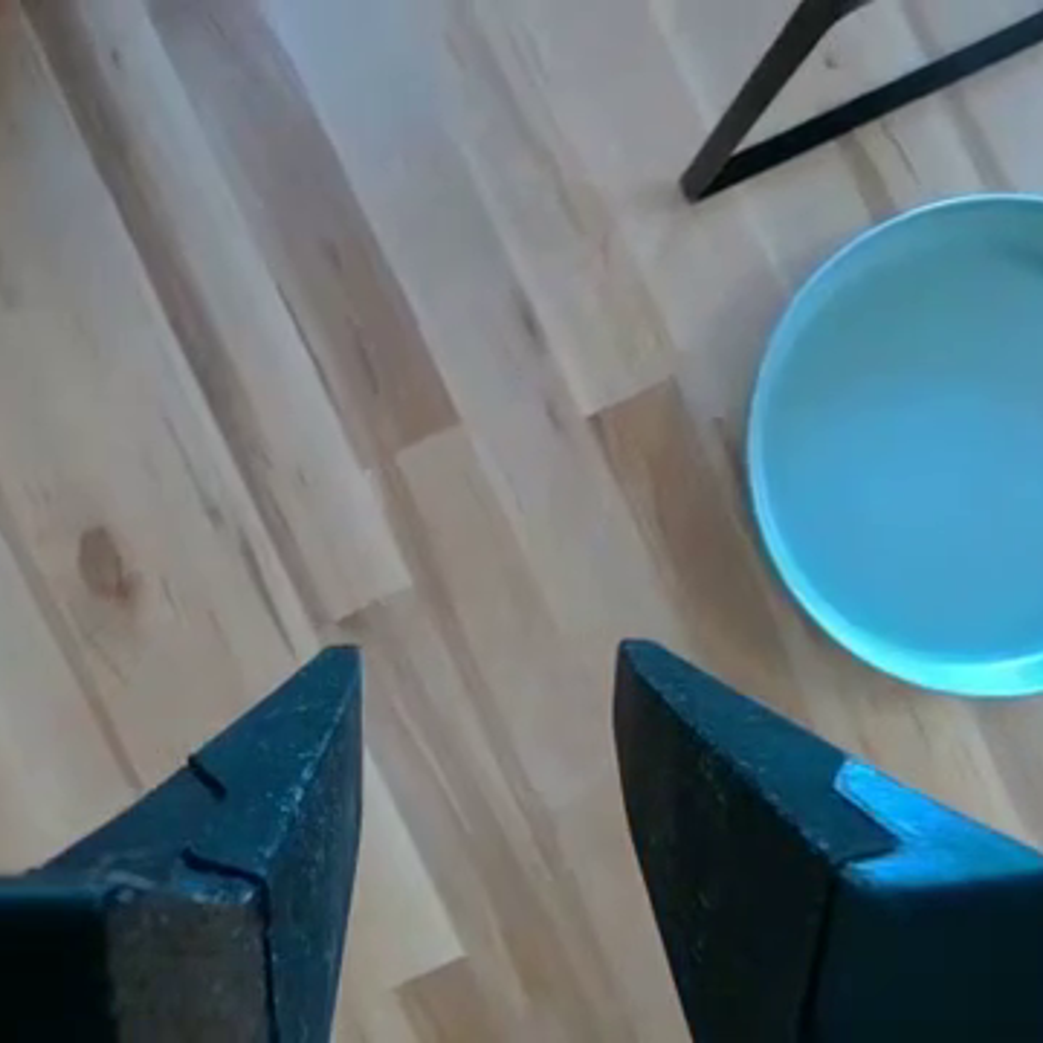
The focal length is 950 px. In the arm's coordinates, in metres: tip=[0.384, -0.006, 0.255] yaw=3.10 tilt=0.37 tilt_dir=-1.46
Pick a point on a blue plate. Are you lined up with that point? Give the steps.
Blue plate: at (995, 444)
Where the gripper would land: (474, 576)
Offset right in the image ~ 0.204 m
Offset up in the image ~ 0.052 m
Image right, in the arm's axes = (cos(yaw), sin(yaw)) = (cos(3.10), sin(3.10)) = (-0.999, 0.042)
Image up, in the arm's axes = (-sin(yaw), cos(yaw)) = (-0.042, -0.999)
Move = offset right * image right + offset up * image up = 0.204 * (-0.999, 0.042) + 0.052 * (-0.042, -0.999) = (-0.206, -0.043) m
New position = tip + move = (0.384, -0.006) + (-0.206, -0.043) = (0.178, -0.049) m
Distance to move = sqrt((-0.206)**2 + (-0.043)**2) = 0.210 m
Lined up (within 0.02 m)? 0.210 >= 0.02, so no
